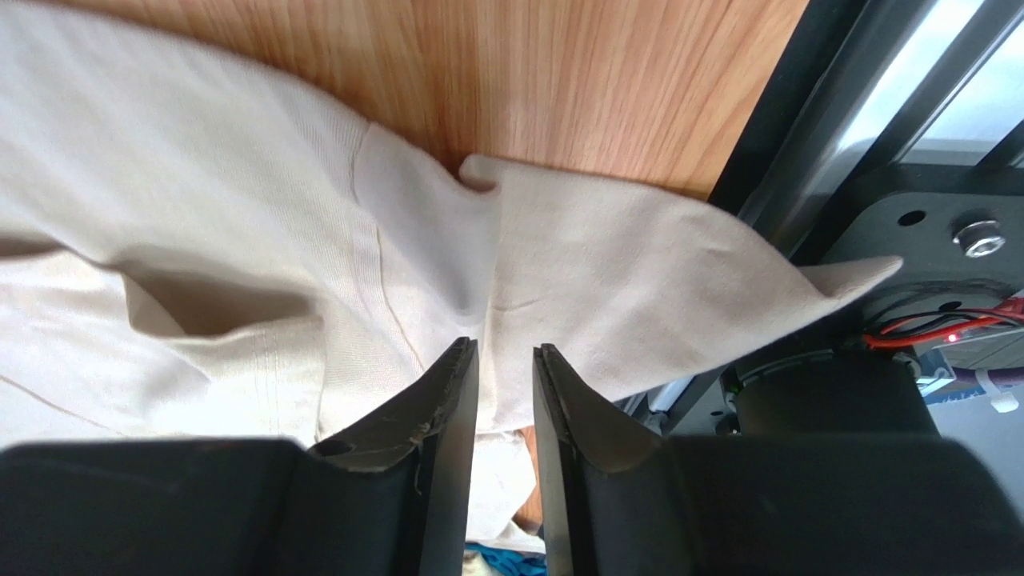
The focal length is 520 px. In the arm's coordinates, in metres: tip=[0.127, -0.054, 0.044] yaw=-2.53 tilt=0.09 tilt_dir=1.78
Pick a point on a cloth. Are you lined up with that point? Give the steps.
Cloth: at (254, 261)
Going straight down, the gripper lands at: (506, 255)
Offset right in the image ≈ -0.086 m
Offset up in the image ≈ -0.007 m
Image right, in the arm's axes = (cos(yaw), sin(yaw)) = (cos(-2.53), sin(-2.53)) = (-0.819, -0.574)
Image up, in the arm's axes = (-sin(yaw), cos(yaw)) = (0.574, -0.819)
Move = offset right × image right + offset up × image up = -0.086 × (-0.819, -0.574) + (-0.007) × (0.574, -0.819) = (0.066, 0.055) m
New position = tip + move = (0.127, -0.054) + (0.066, 0.055) = (0.193, 0.001) m
Length of the move = √(0.066² + 0.055²) = 0.086 m
Lined up (within 0.02 m)? 0.086 ≥ 0.02, so no
